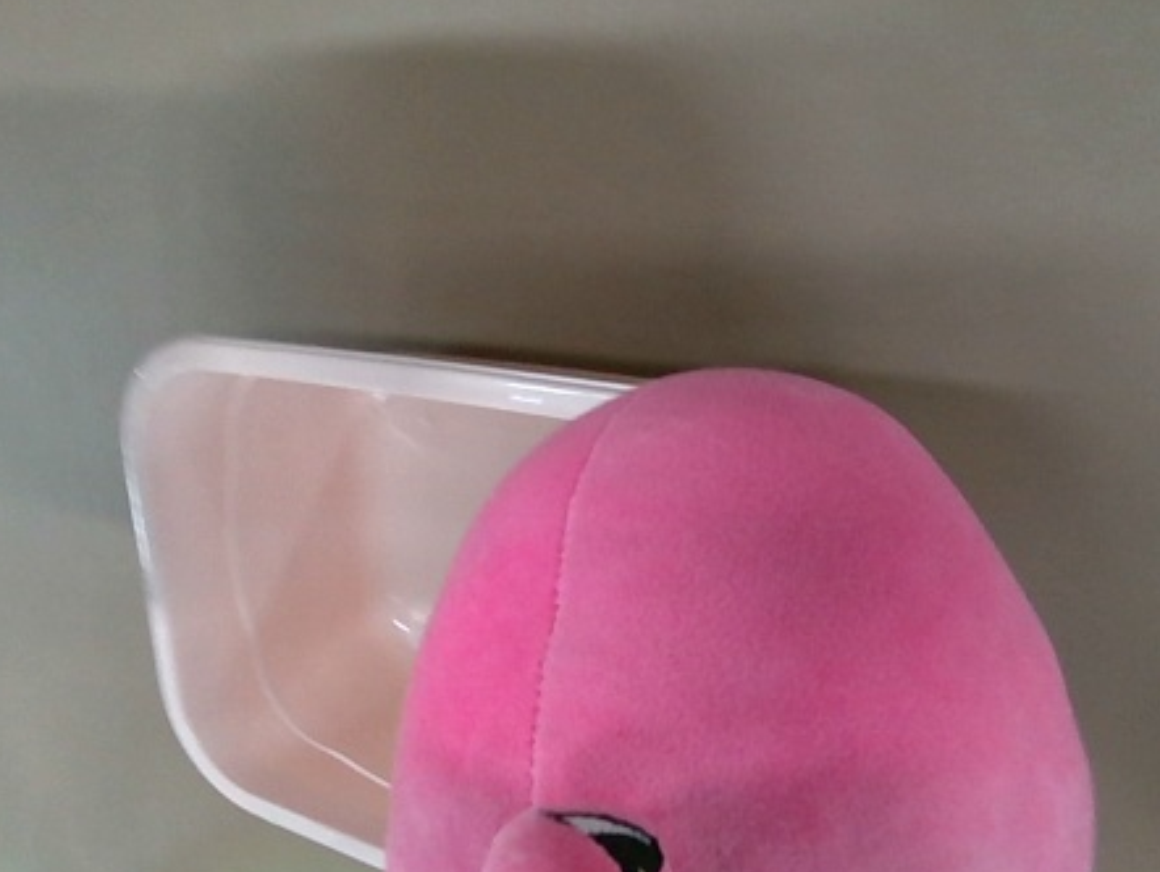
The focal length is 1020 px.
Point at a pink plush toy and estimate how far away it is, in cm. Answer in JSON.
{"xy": [730, 626], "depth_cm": 16.6}
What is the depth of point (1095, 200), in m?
0.372
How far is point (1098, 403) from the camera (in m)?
0.394
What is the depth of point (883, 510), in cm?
18.8
